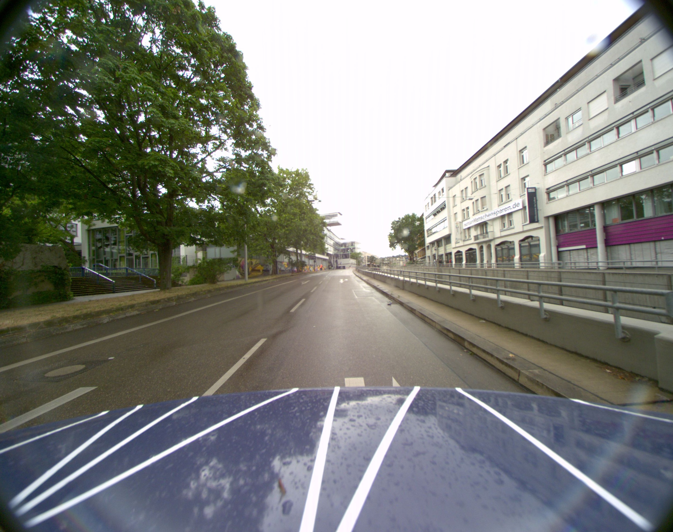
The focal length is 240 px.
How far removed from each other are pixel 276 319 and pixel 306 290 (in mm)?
8209

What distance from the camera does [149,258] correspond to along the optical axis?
33.3 metres

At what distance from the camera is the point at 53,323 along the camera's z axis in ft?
22.5

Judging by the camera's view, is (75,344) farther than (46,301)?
No

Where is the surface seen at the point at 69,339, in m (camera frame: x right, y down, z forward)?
(-7.12, 1.87, 6.27)

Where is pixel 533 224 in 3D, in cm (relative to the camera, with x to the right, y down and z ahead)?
(2256, -513, 2722)

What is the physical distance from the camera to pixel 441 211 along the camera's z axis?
51.7 meters

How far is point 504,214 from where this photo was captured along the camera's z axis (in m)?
31.1

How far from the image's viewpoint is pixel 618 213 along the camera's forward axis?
23968mm

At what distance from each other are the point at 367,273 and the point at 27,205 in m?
24.7

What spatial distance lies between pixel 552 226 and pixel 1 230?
37500 millimetres

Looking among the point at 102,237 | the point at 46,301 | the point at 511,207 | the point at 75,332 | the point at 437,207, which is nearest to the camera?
the point at 75,332

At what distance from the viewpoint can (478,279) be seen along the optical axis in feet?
62.9

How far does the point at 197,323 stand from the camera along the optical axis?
25.2ft

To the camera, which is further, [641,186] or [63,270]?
[641,186]

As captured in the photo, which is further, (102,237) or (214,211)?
(102,237)

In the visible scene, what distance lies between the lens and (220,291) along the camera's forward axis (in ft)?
52.0

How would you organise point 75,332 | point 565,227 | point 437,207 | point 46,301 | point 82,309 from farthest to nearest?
point 437,207, point 565,227, point 46,301, point 82,309, point 75,332

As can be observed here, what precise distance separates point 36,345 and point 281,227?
65.2 ft

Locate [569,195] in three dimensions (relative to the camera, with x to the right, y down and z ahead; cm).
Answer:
(2245, -705, 2291)

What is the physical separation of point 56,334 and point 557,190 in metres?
36.2

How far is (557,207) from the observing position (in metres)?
24.1

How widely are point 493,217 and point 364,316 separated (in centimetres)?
3411
